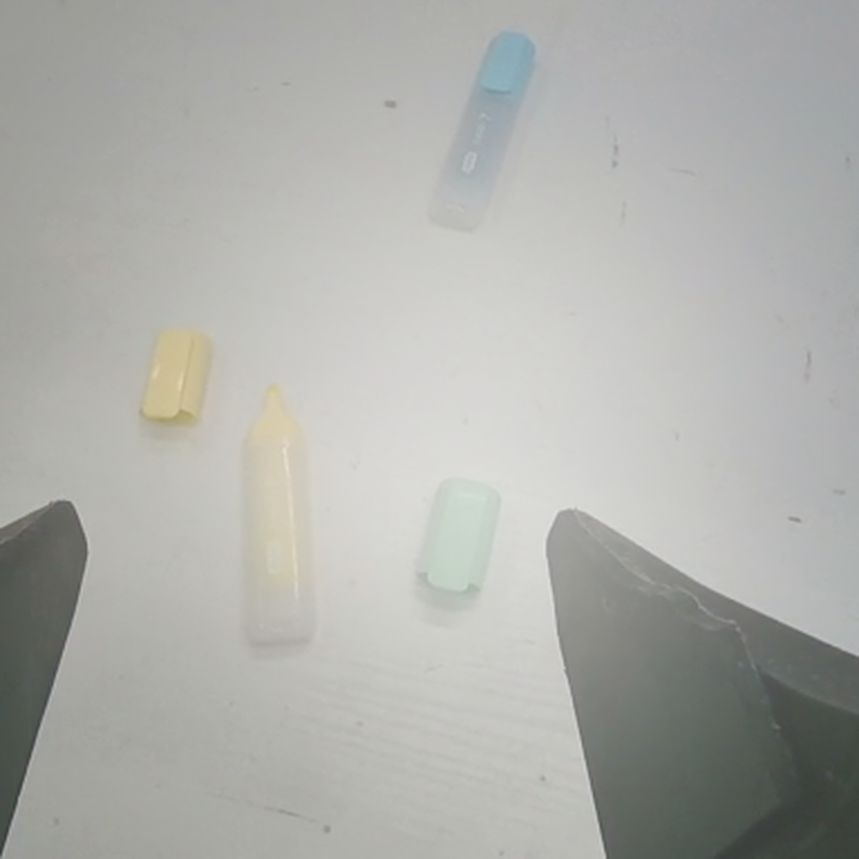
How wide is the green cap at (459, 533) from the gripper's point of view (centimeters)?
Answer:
Roughly 2.5cm.
